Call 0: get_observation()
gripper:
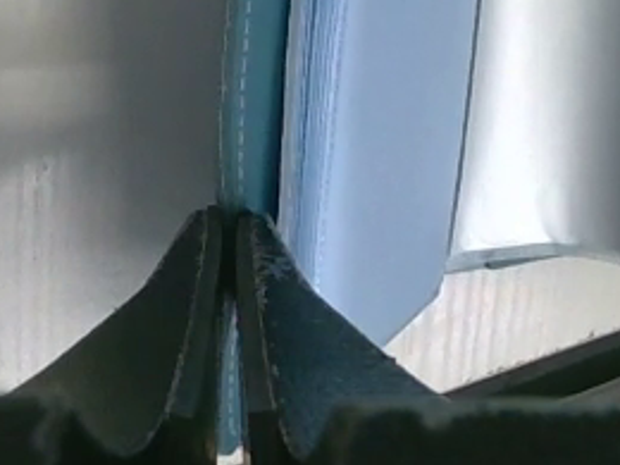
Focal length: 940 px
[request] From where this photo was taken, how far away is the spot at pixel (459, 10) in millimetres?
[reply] 159mm
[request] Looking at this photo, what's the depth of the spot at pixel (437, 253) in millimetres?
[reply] 187mm
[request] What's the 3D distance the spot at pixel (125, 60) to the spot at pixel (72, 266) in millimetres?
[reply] 40mm
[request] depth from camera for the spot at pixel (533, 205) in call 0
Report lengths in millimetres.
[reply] 198mm
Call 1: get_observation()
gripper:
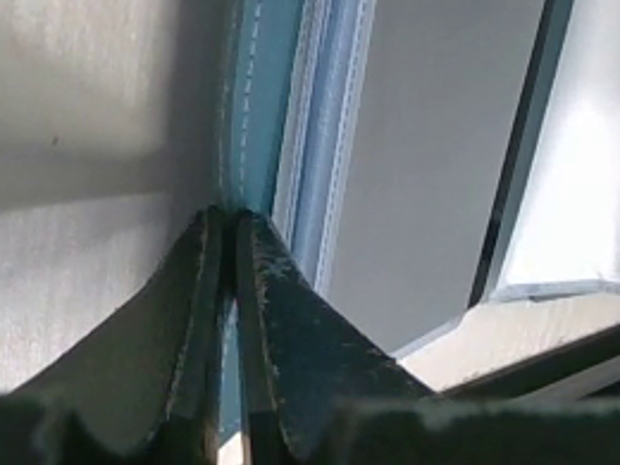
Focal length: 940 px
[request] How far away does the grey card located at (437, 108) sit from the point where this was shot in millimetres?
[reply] 158mm
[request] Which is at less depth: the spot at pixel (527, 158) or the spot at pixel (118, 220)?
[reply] the spot at pixel (118, 220)
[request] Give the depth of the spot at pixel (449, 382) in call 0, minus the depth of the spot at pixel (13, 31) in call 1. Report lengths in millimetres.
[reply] 127mm
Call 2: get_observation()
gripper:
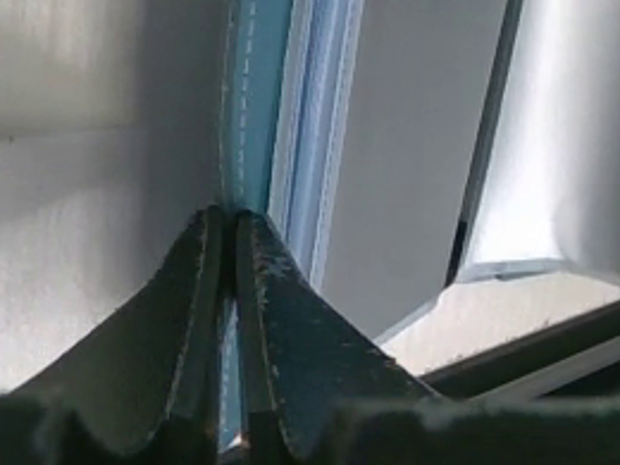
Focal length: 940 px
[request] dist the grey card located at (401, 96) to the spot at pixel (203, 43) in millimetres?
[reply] 36mm
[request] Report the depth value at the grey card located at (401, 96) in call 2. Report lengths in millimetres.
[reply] 165mm
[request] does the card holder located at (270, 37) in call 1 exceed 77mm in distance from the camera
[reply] yep
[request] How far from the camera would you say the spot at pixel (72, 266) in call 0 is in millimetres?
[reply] 174mm
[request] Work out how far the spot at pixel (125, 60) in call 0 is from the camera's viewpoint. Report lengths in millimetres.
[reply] 162mm
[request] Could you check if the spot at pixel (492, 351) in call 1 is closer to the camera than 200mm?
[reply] nope
